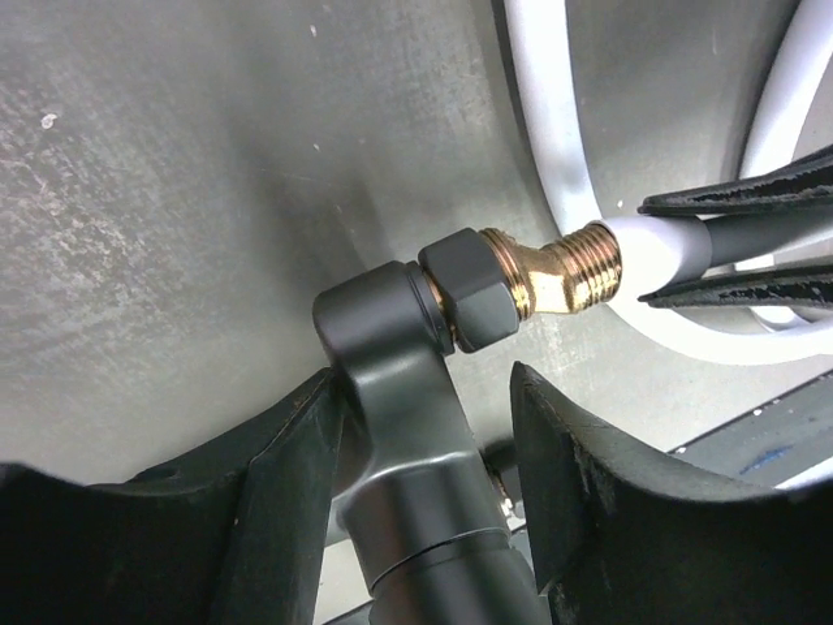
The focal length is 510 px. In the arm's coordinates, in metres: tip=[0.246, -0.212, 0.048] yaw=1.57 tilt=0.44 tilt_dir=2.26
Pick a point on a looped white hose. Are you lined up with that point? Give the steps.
Looped white hose: pixel (536, 20)
Where the gripper would land: (426, 378)
Offset right in the image ≈ 0.035 m
Offset up in the image ≈ 0.089 m
Image right, in the arm's axes = (cos(yaw), sin(yaw)) = (cos(1.57), sin(1.57)) = (0.001, 1.000)
Image up, in the arm's axes = (-sin(yaw), cos(yaw)) = (-1.000, 0.001)
Move = offset right × image right + offset up × image up = 0.035 × (0.001, 1.000) + 0.089 × (-1.000, 0.001) = (-0.089, 0.035) m
Goal = tip + move = (0.246, -0.212) + (-0.089, 0.035) = (0.157, -0.177) m
Length of the move = √((-0.089)² + 0.035²) = 0.096 m
Lined up (within 0.02 m)? 0.096 ≥ 0.02, so no
